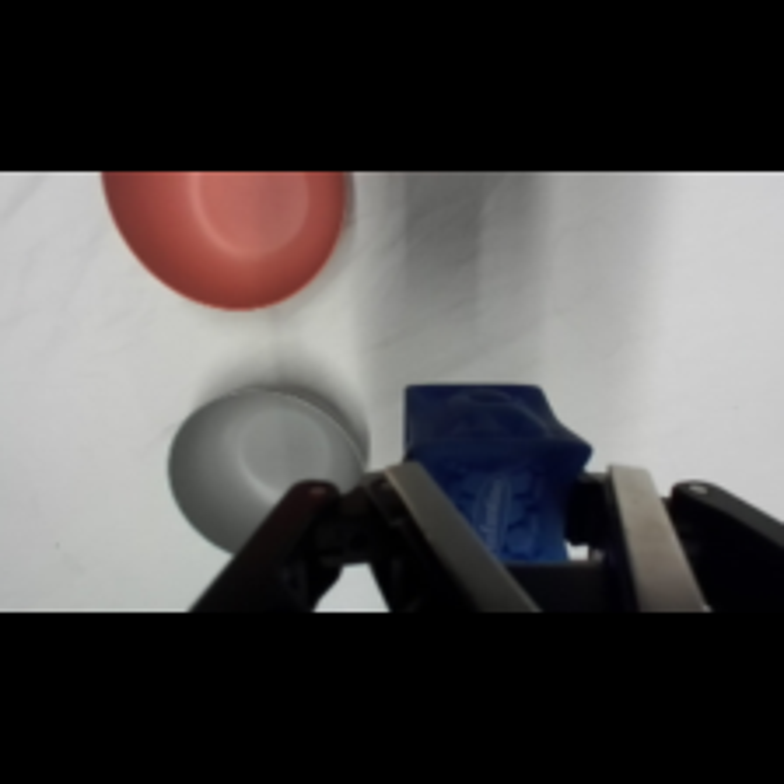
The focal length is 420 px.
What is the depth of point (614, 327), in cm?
37.5
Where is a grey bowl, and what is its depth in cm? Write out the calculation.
Pixel: (239, 456)
Edge pixels: (181, 500), (331, 418)
Apparent size = √((331 - 181)² + (500 - 418)²) = 171 px
True size ≈ 15.4 cm
Distance from the camera = focal length · true size / apparent size = 420 · 15.4 / 171 = 37.8 cm
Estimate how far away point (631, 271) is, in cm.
35.9
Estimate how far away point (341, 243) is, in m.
0.358
